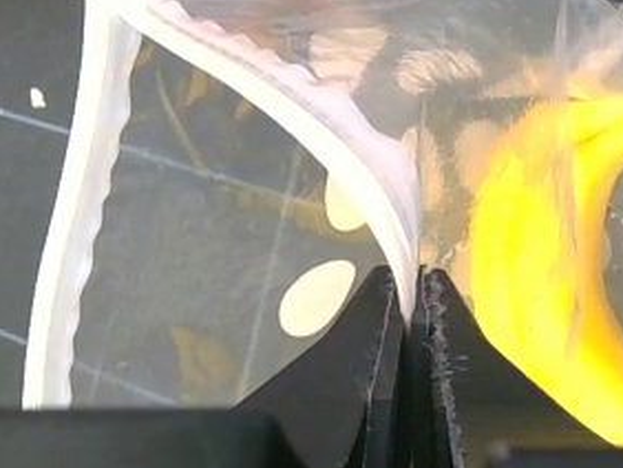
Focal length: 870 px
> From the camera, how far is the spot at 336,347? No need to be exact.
10 centimeters
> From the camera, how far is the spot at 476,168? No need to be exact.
30 centimeters
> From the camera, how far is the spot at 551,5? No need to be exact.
33 centimeters
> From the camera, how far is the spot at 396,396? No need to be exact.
9 centimeters
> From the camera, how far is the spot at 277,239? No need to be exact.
42 centimeters
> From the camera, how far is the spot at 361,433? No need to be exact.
8 centimeters
